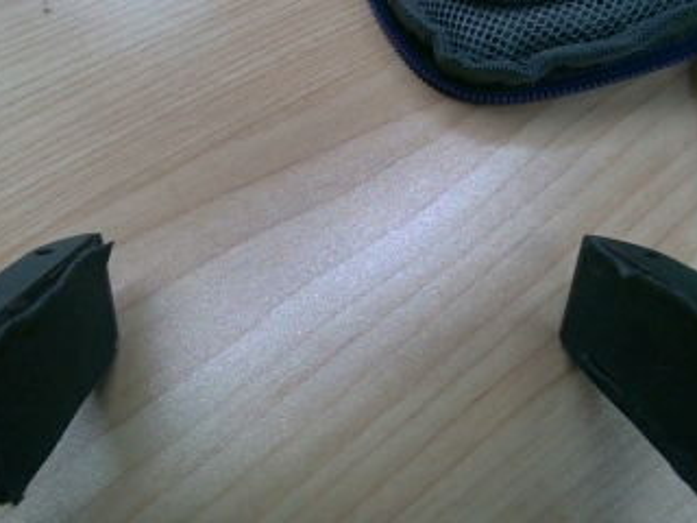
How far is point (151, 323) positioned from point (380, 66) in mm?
88

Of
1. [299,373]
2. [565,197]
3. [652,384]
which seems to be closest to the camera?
[652,384]

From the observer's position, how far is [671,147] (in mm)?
124

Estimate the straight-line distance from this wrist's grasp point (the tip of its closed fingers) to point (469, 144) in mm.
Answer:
43

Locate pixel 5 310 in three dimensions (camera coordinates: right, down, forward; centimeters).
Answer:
(-4.5, 0.6, 5.8)

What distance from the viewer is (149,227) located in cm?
10.4

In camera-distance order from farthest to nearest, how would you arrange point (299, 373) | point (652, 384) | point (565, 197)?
point (565, 197) → point (299, 373) → point (652, 384)

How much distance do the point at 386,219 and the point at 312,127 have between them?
0.031m

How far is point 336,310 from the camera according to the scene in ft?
0.329

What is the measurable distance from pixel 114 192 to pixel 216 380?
51 mm

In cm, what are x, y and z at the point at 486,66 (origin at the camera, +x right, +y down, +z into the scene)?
(3.2, -4.6, 11.4)

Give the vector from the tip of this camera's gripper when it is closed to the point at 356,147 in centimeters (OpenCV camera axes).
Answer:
(0.1, -3.0, 0.5)

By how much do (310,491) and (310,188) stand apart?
0.065m

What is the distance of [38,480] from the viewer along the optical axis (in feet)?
0.271

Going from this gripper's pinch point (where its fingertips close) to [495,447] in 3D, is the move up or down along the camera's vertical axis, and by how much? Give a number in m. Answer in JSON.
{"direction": "down", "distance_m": 0.034}

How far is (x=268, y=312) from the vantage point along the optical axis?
3.90 inches

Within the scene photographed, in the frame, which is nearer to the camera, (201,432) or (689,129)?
(201,432)

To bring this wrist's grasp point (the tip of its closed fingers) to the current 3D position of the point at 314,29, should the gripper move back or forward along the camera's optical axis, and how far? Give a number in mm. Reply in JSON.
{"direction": "forward", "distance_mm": 19}

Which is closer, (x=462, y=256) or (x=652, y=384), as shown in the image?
(x=652, y=384)

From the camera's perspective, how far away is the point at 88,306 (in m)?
0.075

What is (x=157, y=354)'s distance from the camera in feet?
0.307

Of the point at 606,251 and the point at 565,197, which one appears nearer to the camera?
the point at 606,251

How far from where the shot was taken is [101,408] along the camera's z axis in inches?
3.49

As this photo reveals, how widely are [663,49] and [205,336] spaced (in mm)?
123

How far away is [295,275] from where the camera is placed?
103 millimetres

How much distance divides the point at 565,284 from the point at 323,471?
65mm

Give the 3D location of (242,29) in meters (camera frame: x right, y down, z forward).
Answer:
(-0.030, -0.065, 0.129)
